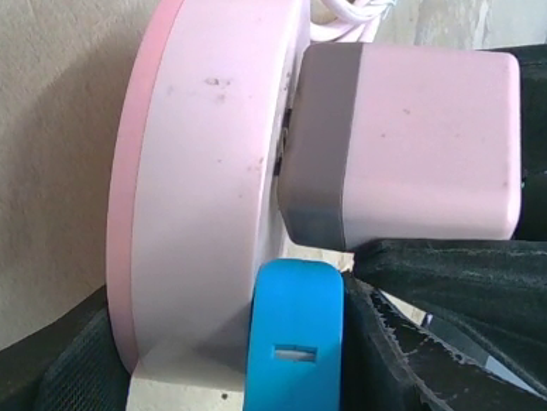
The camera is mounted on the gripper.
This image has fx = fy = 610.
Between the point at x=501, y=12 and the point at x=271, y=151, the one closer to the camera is the point at x=271, y=151.
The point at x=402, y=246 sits 11.8 cm from the camera.
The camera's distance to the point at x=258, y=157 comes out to 10.7 cm.
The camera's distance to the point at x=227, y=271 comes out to 11.0 cm.
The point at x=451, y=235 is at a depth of 11.4 cm.
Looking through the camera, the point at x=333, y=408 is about 10.1 cm away.
